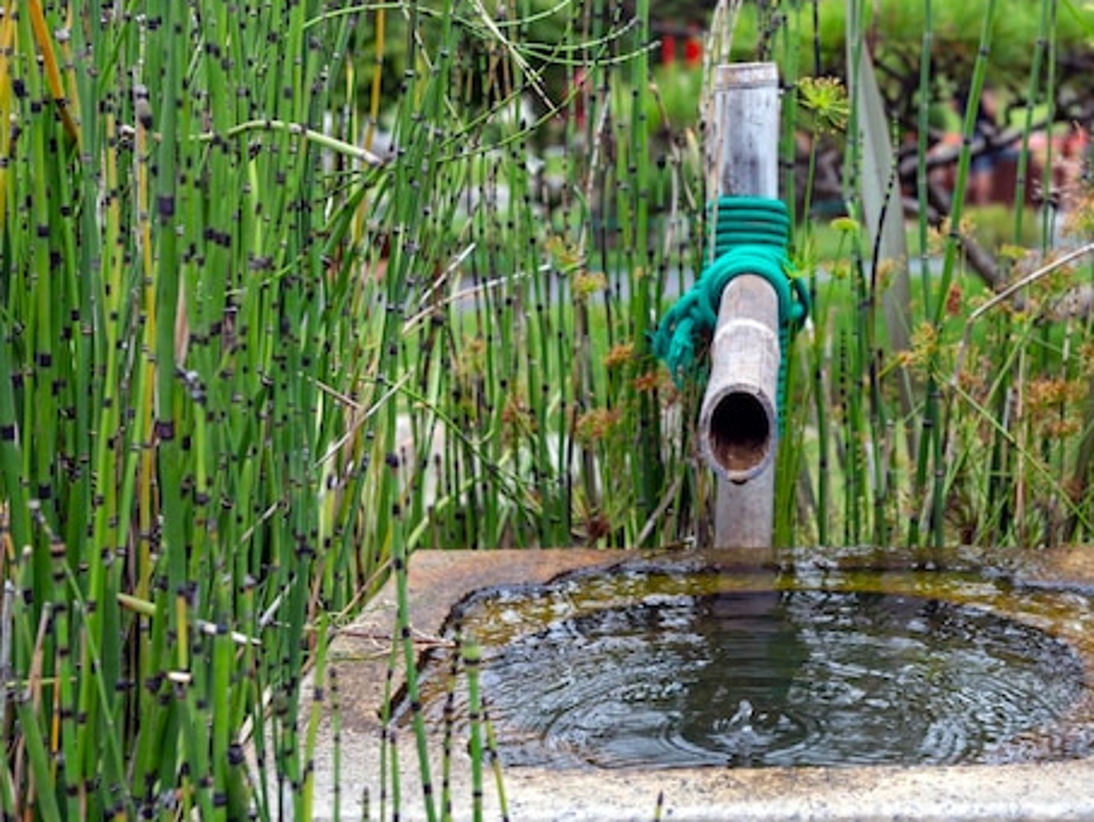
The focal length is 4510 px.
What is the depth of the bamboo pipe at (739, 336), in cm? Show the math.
Opposite edges: (754, 61), (733, 549)
Physical size ≈ 35.0 cm
Size in pixels = √((754 - 733)² + (549 - 61)²) = 488 px
Distance = focal length · physical size / size in pixels = 4510 · 35.0 / 488 = 323.5 cm
